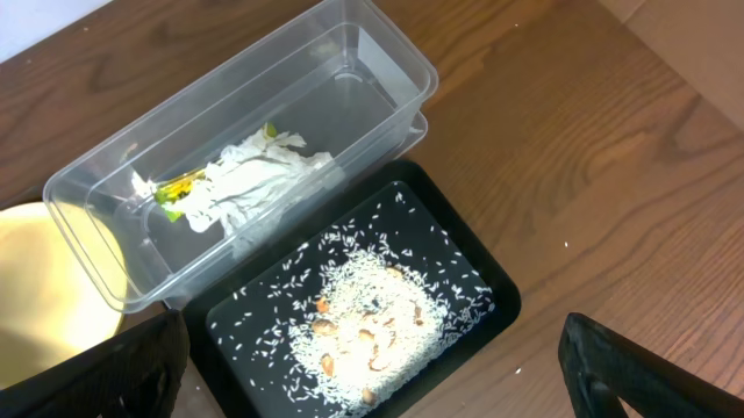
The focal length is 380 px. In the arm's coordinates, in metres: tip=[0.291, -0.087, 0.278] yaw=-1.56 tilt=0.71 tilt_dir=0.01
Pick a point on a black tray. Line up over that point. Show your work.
Black tray: pixel (244, 400)
Going straight down, the gripper lands at: (369, 324)
Error right in the image ~ -0.118 m
Error up in the image ~ -0.070 m
Image right, in the arm's axes = (cos(yaw), sin(yaw)) = (cos(-1.56), sin(-1.56)) = (0.011, -1.000)
Image up, in the arm's axes = (-sin(yaw), cos(yaw)) = (1.000, 0.011)
Move = error right * image right + error up * image up = -0.118 * (0.011, -1.000) + (-0.070) * (1.000, 0.011) = (-0.071, 0.117) m
New position = tip + move = (0.291, -0.087) + (-0.071, 0.117) = (0.220, 0.030) m
Distance to move = sqrt((-0.071)**2 + 0.117**2) = 0.137 m
Lined up before moving (within 0.02 m)? 0.137 >= 0.02, so no
